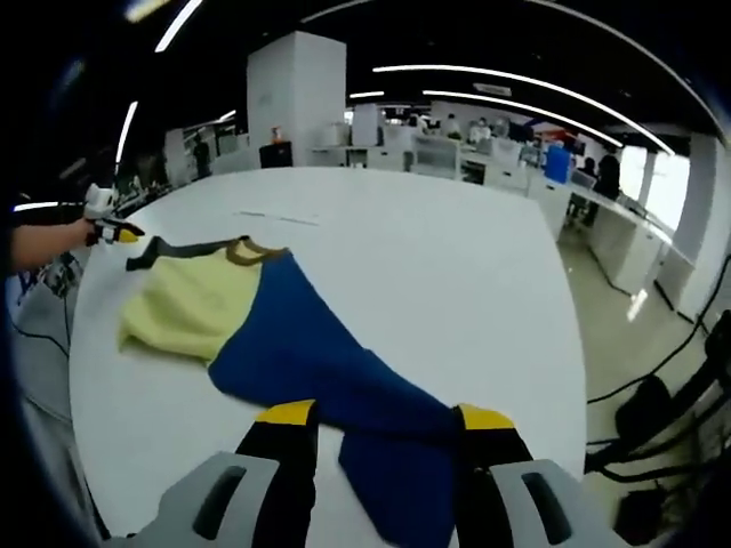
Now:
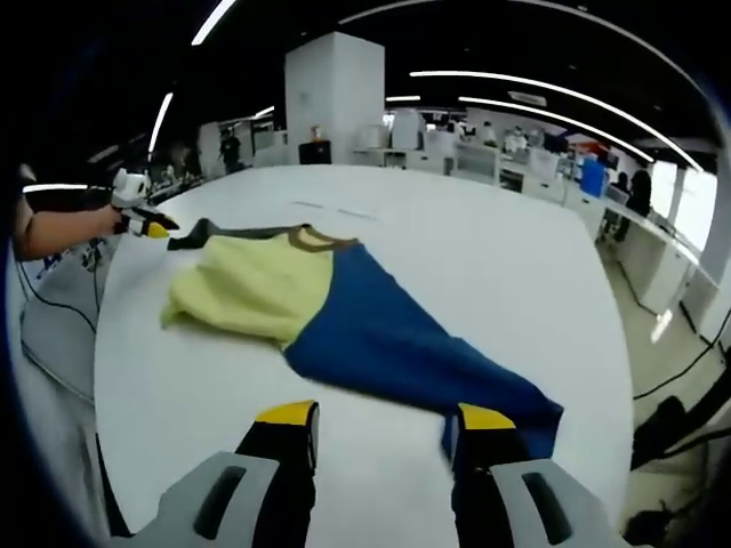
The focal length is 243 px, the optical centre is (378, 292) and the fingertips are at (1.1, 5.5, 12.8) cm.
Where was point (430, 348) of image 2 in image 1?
[336, 363]
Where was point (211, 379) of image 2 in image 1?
[155, 398]
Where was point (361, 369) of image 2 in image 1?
[271, 385]
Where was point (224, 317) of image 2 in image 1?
[162, 338]
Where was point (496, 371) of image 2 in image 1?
[398, 385]
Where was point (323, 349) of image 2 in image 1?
[242, 367]
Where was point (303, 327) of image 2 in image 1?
[223, 345]
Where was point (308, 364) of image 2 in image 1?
[228, 382]
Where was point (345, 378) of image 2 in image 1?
[260, 395]
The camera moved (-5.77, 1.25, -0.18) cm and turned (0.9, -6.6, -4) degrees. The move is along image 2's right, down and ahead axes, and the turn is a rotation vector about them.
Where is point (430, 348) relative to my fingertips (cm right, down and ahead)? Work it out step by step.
Match in image 1: (336, 363)
Lens distortion: small
Corrected for the turn = (336, 363) rotated by (-0.9, 6.6, 4) degrees = (359, 364)
Parallax in x = 359 − 430 = -71 px
Pixels from centre = 359 − 378 = -19 px
Depth = (focal length × move right − pixels from centre × move ahead) ÷ parallax = (243 × (-5.77) − (-19) × (-0.18)) ÷ (-71) = (-1402.11 − 3.42) ÷ (-71) = -1405.53 ÷ (-71) = 19.8 cm
Right of the camera ≈ 4.3 cm
Down from the camera ≈ 4.7 cm
Offset = (right, down, depth) − fingertips = (4.3, 4.7, 19.8) − (1.1, 5.5, 12.8) = (3.2, -0.8, 7.0) cm
Is that point where the fingertips would close? no
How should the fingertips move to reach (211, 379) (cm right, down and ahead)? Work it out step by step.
Match in image 1: (155, 398)
Lens distortion: too large to triangulate
Depth by eye ≈ 16.5 cm
Right of the camera ≈ -14.4 cm
Down from the camera ≈ 7.5 cm
Offset = (right, down, depth) − fingertips = (-14.4, 7.5, 16.5) − (1.1, 5.5, 12.8) = (-15.5, 2.0, 3.7) cm
Is that point where the fingertips would close? no
